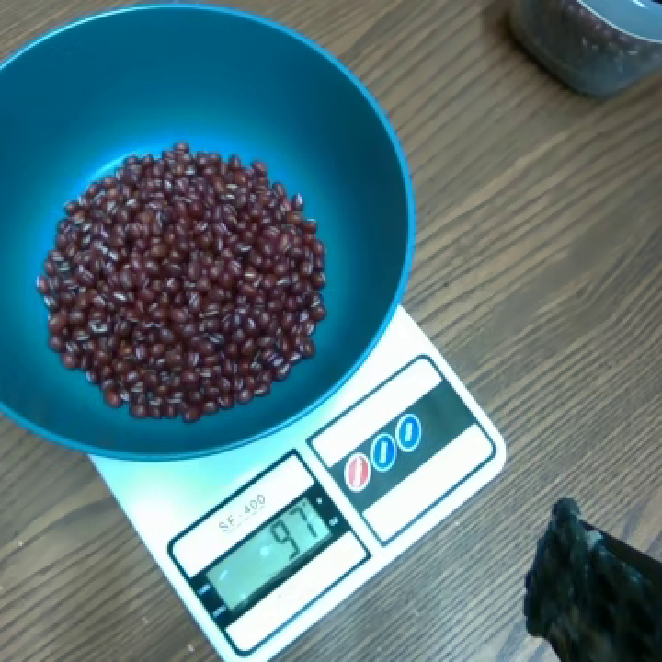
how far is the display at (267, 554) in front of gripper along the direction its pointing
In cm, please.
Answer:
~11.2 cm
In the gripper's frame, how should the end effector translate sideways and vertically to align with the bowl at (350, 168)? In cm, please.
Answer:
right: 3.6 cm; up: 2.7 cm
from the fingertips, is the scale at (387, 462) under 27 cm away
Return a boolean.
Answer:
true
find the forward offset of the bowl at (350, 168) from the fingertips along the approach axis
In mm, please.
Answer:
~167 mm
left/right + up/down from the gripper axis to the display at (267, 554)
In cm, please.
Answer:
right: 0.4 cm; down: 12.0 cm
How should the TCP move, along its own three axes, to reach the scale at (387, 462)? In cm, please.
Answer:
right: 5.6 cm; down: 9.3 cm; forward: 13.8 cm
